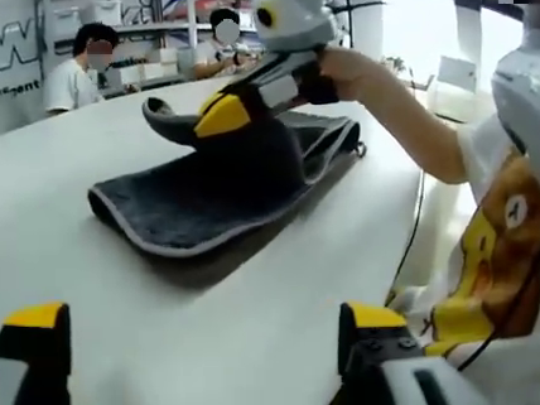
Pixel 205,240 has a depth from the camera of 19 cm.
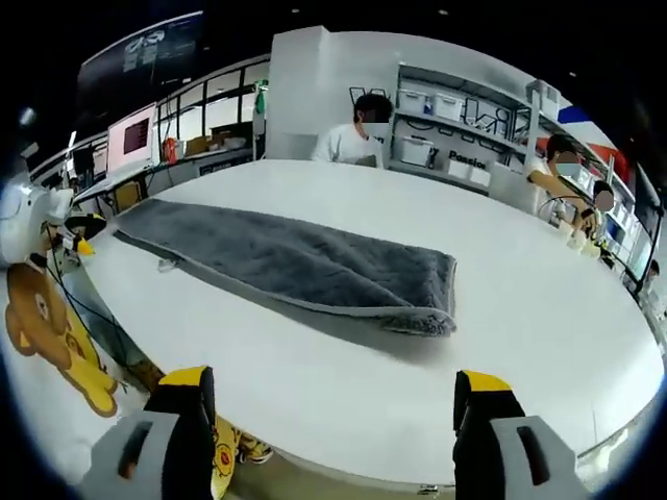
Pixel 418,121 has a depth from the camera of 209 cm.
